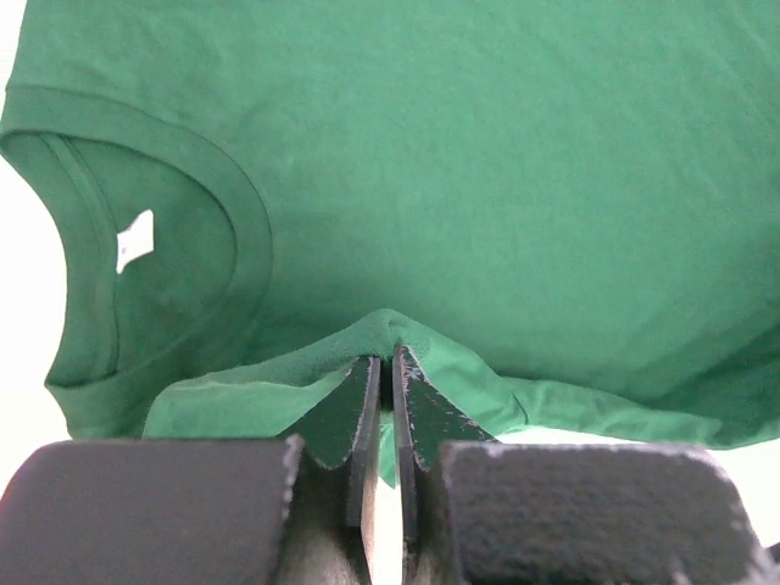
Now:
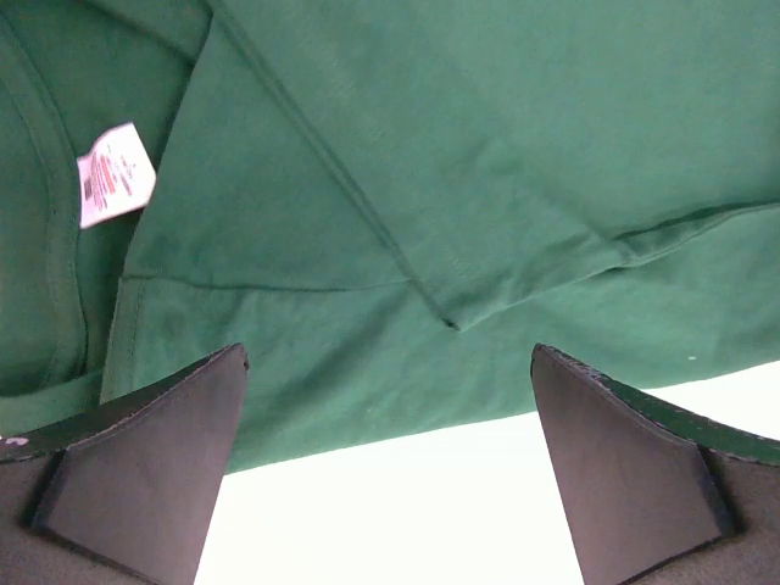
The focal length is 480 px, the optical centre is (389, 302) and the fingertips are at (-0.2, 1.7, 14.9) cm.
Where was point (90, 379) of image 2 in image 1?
[118, 377]
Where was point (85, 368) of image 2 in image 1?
[116, 370]
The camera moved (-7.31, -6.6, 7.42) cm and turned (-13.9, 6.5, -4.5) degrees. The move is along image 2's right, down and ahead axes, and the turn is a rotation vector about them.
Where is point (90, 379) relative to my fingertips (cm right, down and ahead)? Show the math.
Match in image 1: (118, 377)
Lens distortion: small
Corrected for the turn = (118, 377) rotated by (13.9, -6.5, 4.5) degrees = (41, 236)
Shift in y = 236 - 379 = -143 px
Pixels from centre = 236 - 302 = -66 px
Depth = (focal length · move down - pixels from centre · move ahead) / shift = (480 · (-6.6) - (-66) · 7.42) / (-143) = (-3168 - (-489.72)) / (-143) = -2678.28 / (-143) = 18.7 cm
Right of the camera = (x - centre x) · depth / focal length = (90 - 389) · 18.7 / 480 = -11.6 cm
Down from the camera = (y - centre y) · depth / focal length = (379 - 302) · 18.7 / 480 = 3.0 cm
From the fingertips = (right, down, depth) - fingertips = (-11.6, 3.0, 18.7) - (-0.2, 1.7, 14.9) = (-11.4, 1.3, 3.8) cm
Between the fingers? no
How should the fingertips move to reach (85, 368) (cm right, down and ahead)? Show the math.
Match in image 1: (116, 370)
Lens distortion: small
Corrected for the turn = (116, 370) rotated by (13.9, -6.5, 4.5) degrees = (38, 228)
Shift in y = 228 - 368 = -140 px
Pixels from centre = 228 - 302 = -74 px
Depth = (focal length · move down - pixels from centre · move ahead) / shift = (480 · (-6.6) - (-74) · 7.42) / (-140) = (-3168 - (-549.08)) / (-140) = -2618.92 / (-140) = 18.7 cm
Right of the camera = (x - centre x) · depth / focal length = (85 - 389) · 18.7 / 480 = -11.8 cm
Down from the camera = (y - centre y) · depth / focal length = (368 - 302) · 18.7 / 480 = 2.6 cm
From the fingertips = (right, down, depth) - fingertips = (-11.8, 2.6, 18.7) - (-0.2, 1.7, 14.9) = (-11.6, 0.9, 3.8) cm
Between the fingers? no
